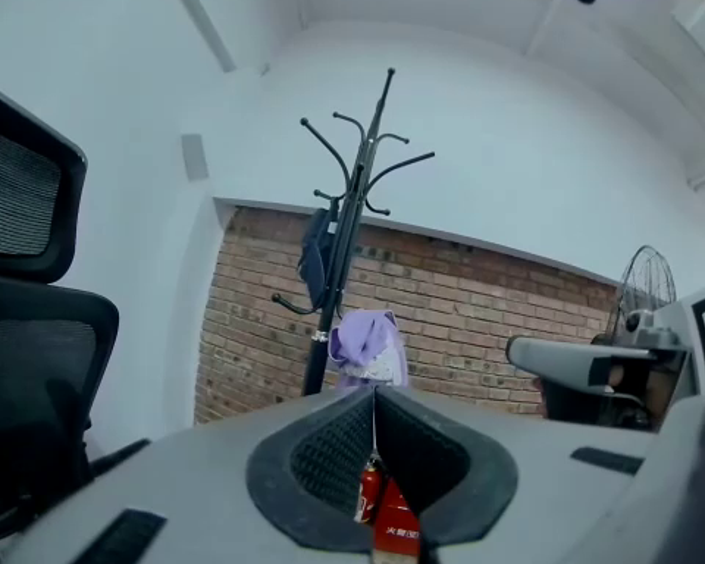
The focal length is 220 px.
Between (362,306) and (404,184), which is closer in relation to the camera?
(404,184)

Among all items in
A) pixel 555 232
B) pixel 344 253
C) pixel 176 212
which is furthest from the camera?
pixel 176 212

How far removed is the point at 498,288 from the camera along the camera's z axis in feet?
2.897

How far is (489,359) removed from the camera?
847 mm

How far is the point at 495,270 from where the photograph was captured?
2.935ft

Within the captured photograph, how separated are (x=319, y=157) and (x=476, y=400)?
128.0 centimetres

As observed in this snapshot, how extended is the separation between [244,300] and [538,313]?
1405 mm

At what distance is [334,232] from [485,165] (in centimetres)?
76.7

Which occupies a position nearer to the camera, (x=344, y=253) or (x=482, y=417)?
(x=482, y=417)

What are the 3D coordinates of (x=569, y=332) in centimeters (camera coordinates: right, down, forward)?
(107.0, 25.6, 80.6)

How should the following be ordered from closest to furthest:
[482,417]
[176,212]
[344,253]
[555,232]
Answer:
1. [482,417]
2. [344,253]
3. [555,232]
4. [176,212]

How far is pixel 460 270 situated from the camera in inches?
36.03

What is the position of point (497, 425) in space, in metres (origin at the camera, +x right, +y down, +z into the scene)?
(0.048, 0.048, 0.058)

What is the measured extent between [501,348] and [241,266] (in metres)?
1.286

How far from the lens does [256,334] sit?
0.990 m

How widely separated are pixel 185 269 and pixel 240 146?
652 mm

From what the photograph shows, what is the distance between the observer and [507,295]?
0.874 metres

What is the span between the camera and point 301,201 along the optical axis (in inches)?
34.66

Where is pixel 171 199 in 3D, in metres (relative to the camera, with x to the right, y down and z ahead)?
(-0.854, -0.386, 0.851)

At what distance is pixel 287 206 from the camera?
0.928 m

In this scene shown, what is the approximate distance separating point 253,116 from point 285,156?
0.386 m

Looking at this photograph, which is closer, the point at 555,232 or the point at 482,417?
the point at 482,417

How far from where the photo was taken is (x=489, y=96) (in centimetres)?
85.4
